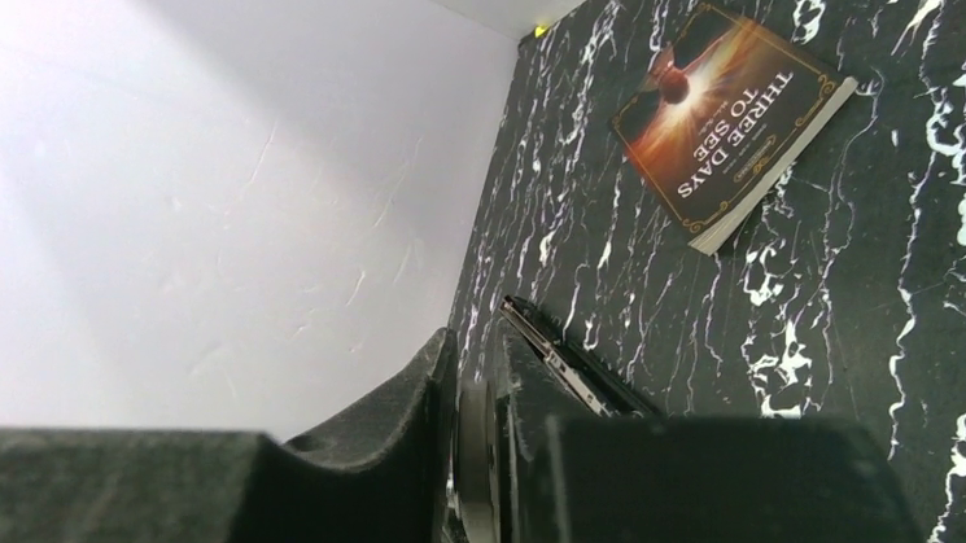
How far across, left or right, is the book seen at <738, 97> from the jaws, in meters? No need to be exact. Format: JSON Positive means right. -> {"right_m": 0.19}
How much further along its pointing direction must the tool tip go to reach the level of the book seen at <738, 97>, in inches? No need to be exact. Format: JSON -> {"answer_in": 11}
